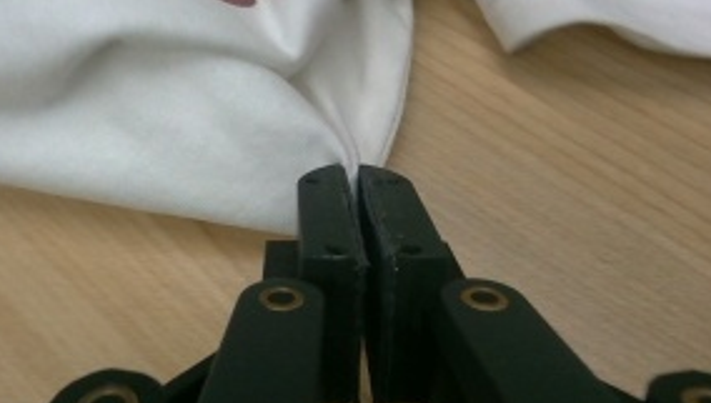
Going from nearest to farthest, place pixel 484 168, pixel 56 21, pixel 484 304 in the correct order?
pixel 484 304, pixel 56 21, pixel 484 168

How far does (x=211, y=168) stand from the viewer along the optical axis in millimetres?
100

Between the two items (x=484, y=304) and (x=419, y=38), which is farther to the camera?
(x=419, y=38)

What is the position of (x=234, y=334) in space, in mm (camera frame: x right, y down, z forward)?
(-14, 15, 62)

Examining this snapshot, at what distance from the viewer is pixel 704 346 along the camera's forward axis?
0.12 metres

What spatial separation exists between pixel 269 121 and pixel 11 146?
5.0 centimetres

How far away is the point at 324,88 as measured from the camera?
114mm

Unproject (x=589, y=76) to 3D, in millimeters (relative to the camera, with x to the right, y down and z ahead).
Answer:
(57, -31, 139)

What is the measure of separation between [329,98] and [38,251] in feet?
0.24

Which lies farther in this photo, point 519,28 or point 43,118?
point 519,28

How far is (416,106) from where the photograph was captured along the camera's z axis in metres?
0.13

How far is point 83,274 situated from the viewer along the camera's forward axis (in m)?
0.12

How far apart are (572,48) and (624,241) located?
0.05 m

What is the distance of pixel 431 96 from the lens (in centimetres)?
13.4

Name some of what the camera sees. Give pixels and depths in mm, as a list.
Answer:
- hem (374, 101): 114 mm

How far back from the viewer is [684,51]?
13.9cm

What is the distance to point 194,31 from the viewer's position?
0.355 feet

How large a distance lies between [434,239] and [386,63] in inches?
2.13
